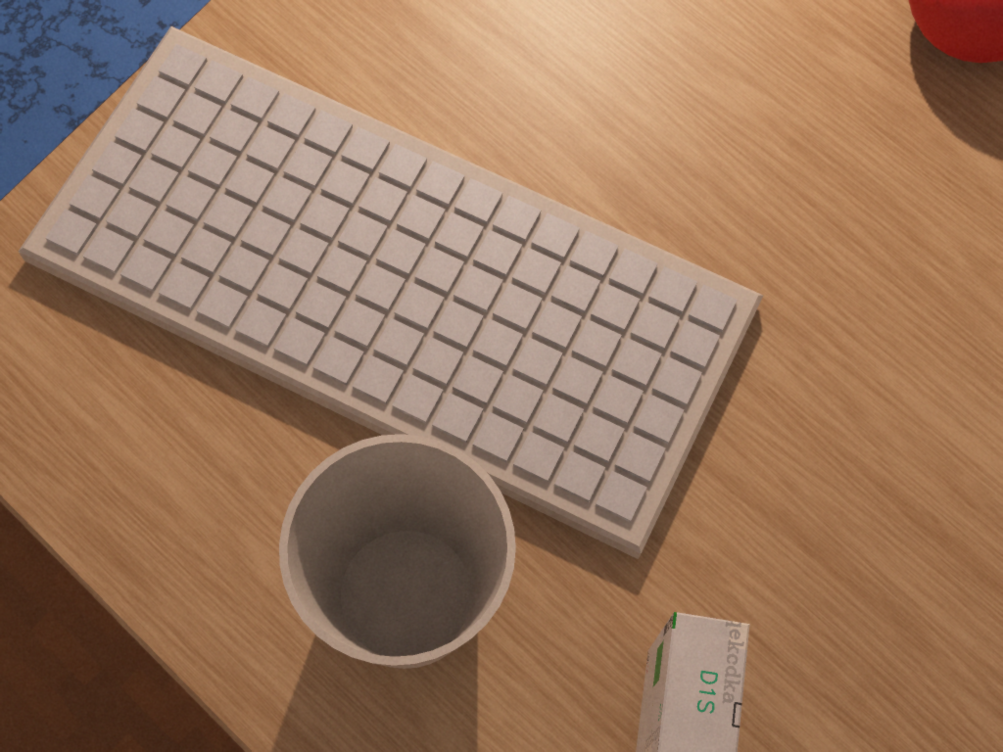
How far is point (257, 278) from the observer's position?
2.118 feet

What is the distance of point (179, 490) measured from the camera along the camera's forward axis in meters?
0.629

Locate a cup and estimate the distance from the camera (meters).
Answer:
(397, 549), 0.619 meters

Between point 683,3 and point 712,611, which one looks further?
point 683,3

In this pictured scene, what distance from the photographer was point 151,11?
0.710 metres

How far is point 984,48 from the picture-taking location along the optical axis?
676mm

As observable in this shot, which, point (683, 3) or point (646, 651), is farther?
point (683, 3)

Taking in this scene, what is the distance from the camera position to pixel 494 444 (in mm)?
622

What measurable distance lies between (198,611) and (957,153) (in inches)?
15.81

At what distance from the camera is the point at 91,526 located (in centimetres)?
62.3

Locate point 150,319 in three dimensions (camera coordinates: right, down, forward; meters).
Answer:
(-0.153, -0.025, 0.650)

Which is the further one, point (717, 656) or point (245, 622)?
point (245, 622)

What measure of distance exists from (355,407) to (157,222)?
123 millimetres

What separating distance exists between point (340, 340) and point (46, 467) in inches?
5.33

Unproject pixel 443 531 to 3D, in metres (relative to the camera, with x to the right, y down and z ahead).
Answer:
(-0.024, 0.064, 0.611)

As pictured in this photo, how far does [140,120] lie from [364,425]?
175 mm

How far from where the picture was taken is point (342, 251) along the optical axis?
0.651 meters

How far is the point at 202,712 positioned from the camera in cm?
141.3
